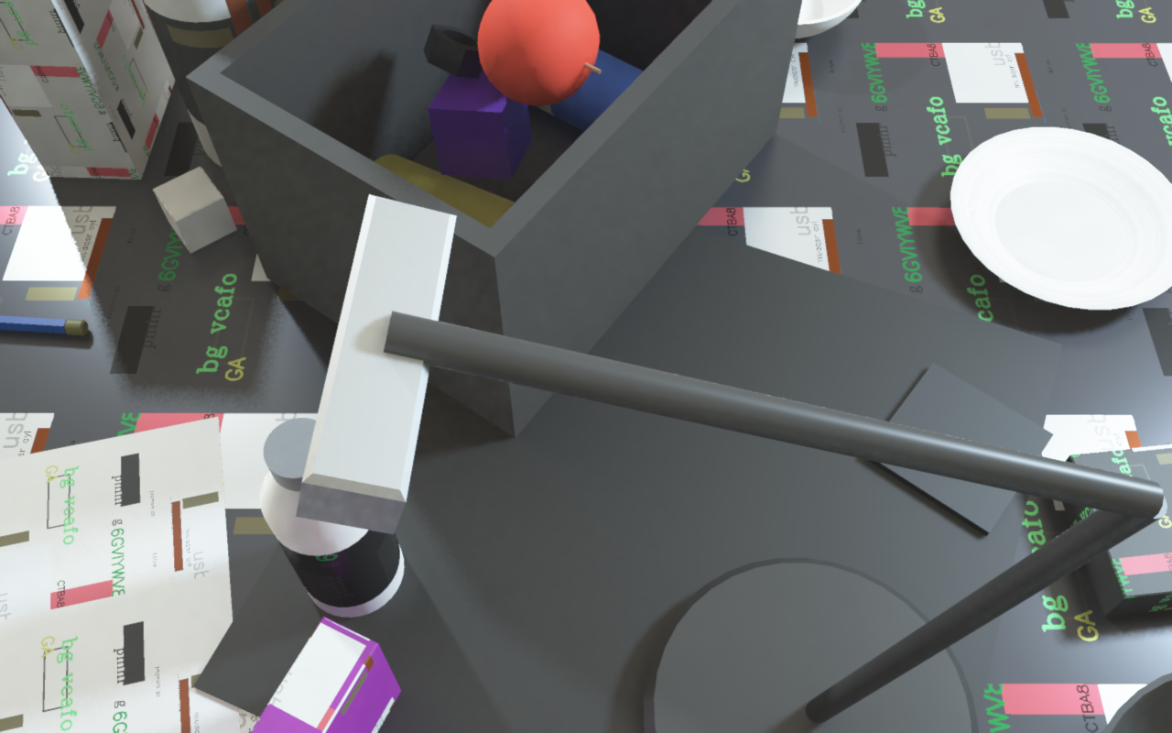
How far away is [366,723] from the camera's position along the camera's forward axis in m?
0.537

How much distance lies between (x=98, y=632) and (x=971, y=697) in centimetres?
45.1

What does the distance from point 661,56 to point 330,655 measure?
0.337 meters

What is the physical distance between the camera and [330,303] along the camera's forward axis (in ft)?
2.215

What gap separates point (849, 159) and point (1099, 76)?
20.9cm

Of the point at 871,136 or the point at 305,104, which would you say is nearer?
the point at 305,104

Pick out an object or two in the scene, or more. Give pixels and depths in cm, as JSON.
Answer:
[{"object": "block", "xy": [478, 129], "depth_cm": 64.3}, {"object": "plate", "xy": [1067, 217], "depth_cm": 73.5}]

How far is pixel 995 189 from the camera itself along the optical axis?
744mm

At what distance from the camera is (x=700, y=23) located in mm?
589

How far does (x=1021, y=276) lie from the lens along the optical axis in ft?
2.293

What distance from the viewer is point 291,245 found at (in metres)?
0.645

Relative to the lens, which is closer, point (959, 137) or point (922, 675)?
point (922, 675)

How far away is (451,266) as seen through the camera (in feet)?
1.767

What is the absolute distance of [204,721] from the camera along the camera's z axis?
0.565 meters

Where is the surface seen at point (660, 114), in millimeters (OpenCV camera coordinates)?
(39, -132, 585)

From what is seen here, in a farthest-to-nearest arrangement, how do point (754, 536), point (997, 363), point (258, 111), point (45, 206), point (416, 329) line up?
point (45, 206), point (997, 363), point (754, 536), point (258, 111), point (416, 329)

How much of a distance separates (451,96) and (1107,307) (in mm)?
413

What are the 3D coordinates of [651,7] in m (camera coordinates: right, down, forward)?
(0.044, -0.241, 0.750)
